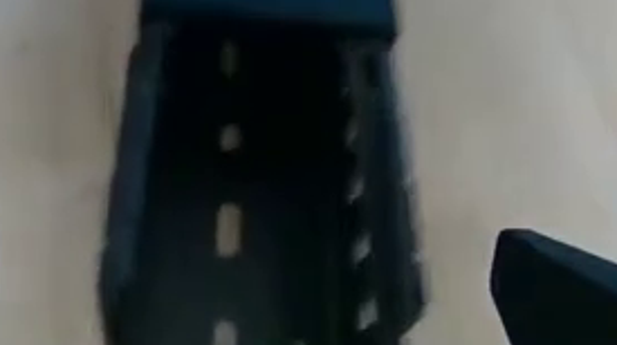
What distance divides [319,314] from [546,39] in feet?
0.369

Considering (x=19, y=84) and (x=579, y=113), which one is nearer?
(x=19, y=84)

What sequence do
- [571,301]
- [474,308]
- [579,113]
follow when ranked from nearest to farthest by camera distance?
1. [571,301]
2. [474,308]
3. [579,113]

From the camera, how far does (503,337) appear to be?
0.171 m

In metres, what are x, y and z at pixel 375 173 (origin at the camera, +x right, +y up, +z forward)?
(0.011, 0.000, 0.133)

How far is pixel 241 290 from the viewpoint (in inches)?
6.26

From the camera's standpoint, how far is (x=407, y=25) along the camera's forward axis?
21.1cm

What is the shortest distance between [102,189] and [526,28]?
0.132 metres

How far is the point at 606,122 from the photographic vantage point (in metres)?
0.210

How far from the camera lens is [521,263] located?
10.7 cm

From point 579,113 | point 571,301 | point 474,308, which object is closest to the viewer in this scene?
point 571,301

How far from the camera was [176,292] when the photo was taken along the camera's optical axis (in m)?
0.155

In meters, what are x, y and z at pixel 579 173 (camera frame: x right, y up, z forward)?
(0.068, 0.000, 0.199)

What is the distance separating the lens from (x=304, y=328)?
0.520 feet

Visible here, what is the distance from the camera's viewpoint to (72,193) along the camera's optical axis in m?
0.163

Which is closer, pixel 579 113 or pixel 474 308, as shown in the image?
pixel 474 308

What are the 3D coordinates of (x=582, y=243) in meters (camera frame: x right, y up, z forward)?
(0.064, -0.017, 0.189)

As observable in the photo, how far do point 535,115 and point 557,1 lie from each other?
0.150 feet

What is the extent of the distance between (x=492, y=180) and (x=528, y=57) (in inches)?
1.76

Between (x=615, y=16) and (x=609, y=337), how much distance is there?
0.544 feet

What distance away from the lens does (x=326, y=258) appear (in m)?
0.167

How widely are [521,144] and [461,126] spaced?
0.016 meters
